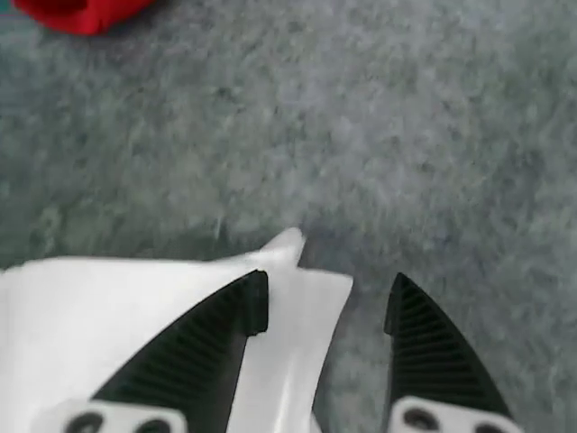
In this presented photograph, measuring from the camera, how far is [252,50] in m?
0.15

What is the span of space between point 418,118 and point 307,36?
5.2cm

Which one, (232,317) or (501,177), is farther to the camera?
(501,177)

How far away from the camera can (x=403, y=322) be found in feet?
0.35

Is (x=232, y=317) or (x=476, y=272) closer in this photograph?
(x=232, y=317)

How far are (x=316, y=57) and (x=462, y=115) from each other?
2.36 inches

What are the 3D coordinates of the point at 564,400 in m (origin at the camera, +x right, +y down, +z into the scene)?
(0.115, 0.077, 0.166)

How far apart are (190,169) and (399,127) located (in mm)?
82

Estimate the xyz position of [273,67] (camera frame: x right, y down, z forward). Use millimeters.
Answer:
(-4, -55, 155)

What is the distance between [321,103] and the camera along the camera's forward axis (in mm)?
156

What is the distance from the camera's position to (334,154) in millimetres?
158

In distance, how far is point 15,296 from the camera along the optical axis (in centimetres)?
15.5

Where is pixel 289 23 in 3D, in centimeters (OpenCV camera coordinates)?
(0.2, -7.1, 15.4)

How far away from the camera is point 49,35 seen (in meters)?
0.15

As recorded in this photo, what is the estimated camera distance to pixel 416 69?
15.6 cm

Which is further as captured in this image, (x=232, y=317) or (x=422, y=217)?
(x=422, y=217)

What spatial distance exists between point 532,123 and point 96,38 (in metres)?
0.17

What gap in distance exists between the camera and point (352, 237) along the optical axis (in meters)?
0.16

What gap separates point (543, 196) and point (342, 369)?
10.4cm

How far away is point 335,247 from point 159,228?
0.07 meters

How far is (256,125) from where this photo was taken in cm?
15.6
